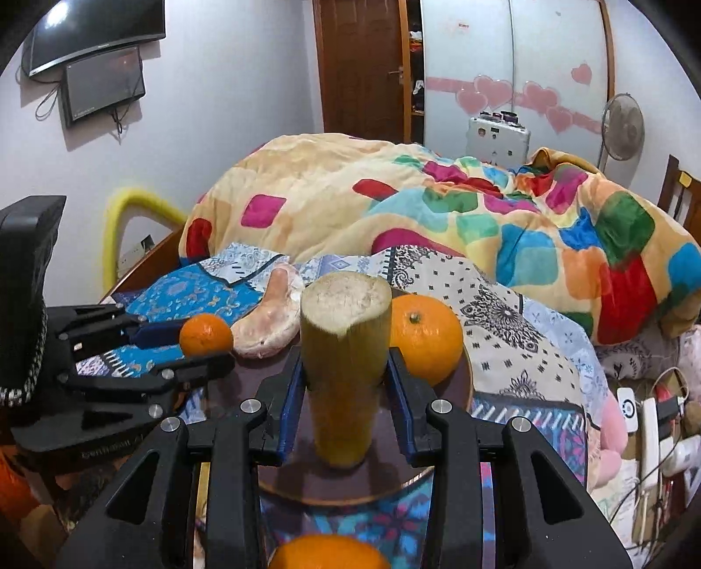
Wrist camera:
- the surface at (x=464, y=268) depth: 32.4 centimeters
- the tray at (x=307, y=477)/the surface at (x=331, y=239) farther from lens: the surface at (x=331, y=239)
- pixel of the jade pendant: not found
